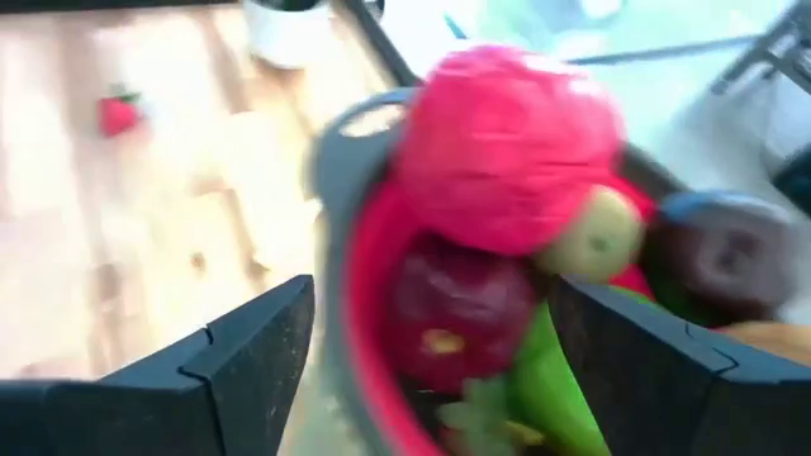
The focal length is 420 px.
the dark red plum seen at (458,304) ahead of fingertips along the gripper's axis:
1.4 inches
